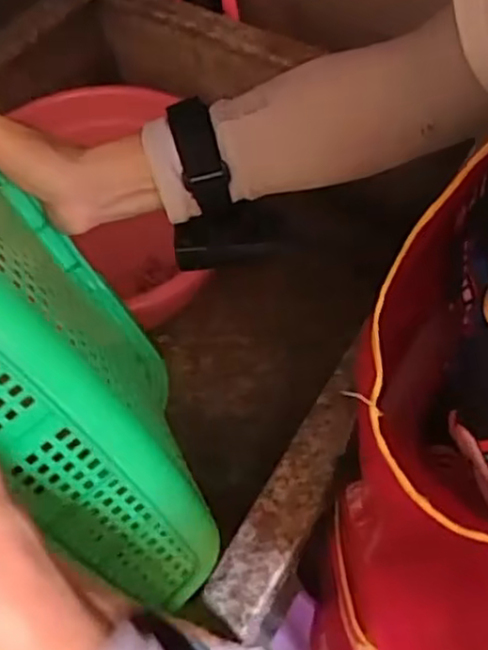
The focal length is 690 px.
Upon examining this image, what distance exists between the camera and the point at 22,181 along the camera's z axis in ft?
1.35

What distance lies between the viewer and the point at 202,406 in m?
0.81

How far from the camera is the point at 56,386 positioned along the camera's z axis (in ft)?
1.02

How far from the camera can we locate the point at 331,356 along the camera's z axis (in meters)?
0.83

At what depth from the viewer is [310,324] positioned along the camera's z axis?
2.768ft

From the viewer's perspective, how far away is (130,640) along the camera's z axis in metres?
0.21

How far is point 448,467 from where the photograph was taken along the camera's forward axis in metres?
0.29

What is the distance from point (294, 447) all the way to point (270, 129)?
0.26 m

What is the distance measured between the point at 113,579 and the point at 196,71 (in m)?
0.71

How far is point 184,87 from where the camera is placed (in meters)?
0.95

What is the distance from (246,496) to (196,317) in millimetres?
222

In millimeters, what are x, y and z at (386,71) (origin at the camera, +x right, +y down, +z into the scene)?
(79, -140, 367)

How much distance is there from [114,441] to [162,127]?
0.630 ft

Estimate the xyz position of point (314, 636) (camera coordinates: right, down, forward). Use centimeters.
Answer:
(6.8, 28.7, 67.6)

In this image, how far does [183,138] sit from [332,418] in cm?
25.8

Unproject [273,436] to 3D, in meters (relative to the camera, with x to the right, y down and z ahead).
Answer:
(0.035, 0.123, 0.800)

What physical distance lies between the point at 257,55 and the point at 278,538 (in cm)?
55.6

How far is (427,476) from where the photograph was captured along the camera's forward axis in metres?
0.29
